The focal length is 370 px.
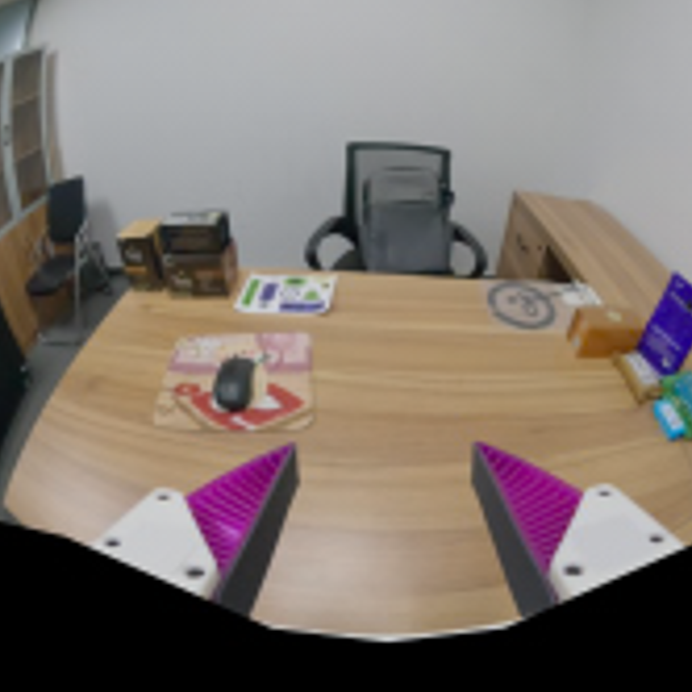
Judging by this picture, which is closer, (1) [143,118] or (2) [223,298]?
(2) [223,298]

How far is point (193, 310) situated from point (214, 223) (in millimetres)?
188

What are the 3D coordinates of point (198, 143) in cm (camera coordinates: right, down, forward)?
(-83.5, -105.2, 162.8)

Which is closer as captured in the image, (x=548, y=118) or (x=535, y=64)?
(x=535, y=64)

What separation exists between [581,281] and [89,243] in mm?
2418

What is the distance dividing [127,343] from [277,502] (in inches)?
25.79

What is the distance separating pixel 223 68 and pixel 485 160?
1439 millimetres

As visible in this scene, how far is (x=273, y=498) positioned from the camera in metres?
0.124

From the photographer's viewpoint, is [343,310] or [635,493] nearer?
[635,493]

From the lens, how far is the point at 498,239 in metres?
1.846

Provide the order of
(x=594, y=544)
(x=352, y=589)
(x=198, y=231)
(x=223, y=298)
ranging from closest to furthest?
(x=594, y=544)
(x=352, y=589)
(x=198, y=231)
(x=223, y=298)

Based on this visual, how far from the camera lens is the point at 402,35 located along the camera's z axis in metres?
1.193

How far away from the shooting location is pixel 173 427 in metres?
0.501

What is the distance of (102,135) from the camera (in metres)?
1.562

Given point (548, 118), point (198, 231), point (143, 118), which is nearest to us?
point (198, 231)

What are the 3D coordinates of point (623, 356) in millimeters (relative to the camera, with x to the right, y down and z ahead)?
(523, 34, 549)

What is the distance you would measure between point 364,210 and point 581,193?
45.80 inches

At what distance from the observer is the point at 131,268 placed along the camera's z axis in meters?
0.717

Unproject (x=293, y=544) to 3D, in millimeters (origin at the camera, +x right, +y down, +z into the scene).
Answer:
(-68, 237, 386)

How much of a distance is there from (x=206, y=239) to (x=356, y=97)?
4.165 feet

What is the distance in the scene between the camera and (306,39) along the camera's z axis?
124.1 cm

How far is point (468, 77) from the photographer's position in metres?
1.292

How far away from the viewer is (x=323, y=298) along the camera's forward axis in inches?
29.16
